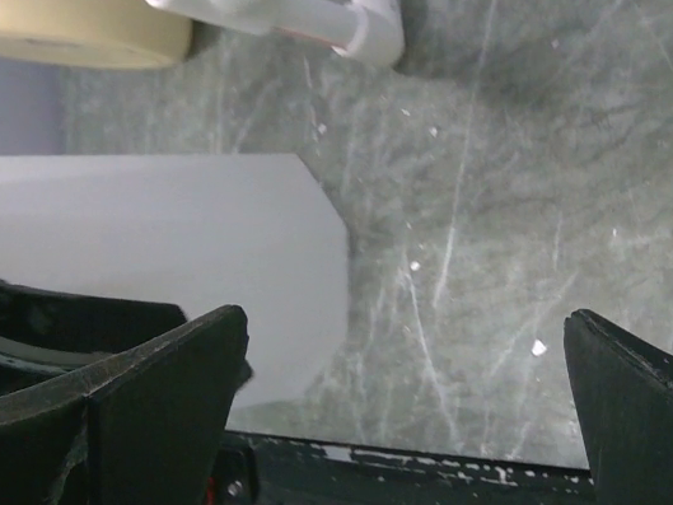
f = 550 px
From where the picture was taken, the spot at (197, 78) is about 577 mm away.
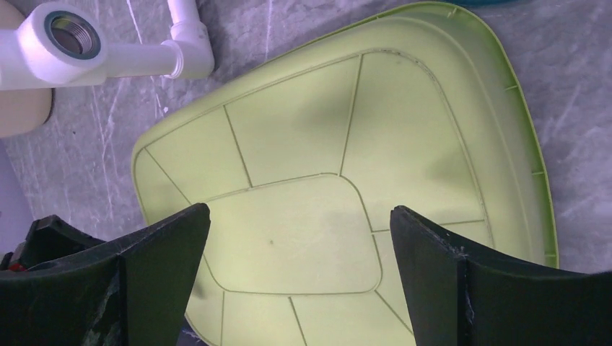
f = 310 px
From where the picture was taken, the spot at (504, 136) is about 156 mm away.
